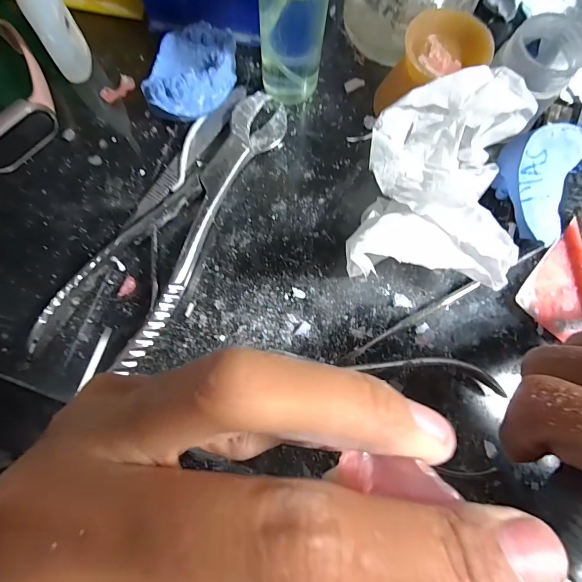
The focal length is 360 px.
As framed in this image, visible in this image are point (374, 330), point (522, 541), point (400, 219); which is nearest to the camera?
point (522, 541)

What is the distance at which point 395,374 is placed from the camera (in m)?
0.19

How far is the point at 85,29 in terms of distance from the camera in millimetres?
225

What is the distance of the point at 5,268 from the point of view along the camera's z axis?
0.20m

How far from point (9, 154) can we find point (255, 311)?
170 millimetres

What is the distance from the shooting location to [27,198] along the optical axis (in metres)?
0.21

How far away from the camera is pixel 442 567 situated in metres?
0.06

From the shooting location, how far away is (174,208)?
0.662 ft

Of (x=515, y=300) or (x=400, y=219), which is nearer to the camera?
(x=400, y=219)

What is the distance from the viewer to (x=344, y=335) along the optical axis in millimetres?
198

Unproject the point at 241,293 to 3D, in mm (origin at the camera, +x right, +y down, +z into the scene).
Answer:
(-28, 1, 202)

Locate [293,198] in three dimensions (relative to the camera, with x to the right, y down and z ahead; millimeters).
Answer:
(2, -56, 215)

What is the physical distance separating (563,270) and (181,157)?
0.748ft

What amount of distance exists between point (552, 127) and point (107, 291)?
0.860 feet

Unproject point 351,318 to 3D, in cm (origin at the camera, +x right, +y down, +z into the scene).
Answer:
(3.4, 1.5, 20.0)

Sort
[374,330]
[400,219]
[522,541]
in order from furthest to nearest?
1. [374,330]
2. [400,219]
3. [522,541]

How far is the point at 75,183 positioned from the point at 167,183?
0.06 m

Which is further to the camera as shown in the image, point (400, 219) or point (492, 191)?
point (492, 191)

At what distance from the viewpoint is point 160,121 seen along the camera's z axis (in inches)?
8.75

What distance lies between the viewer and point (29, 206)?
20.9 cm

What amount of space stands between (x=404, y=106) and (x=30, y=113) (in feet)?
0.67

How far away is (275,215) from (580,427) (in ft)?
0.54
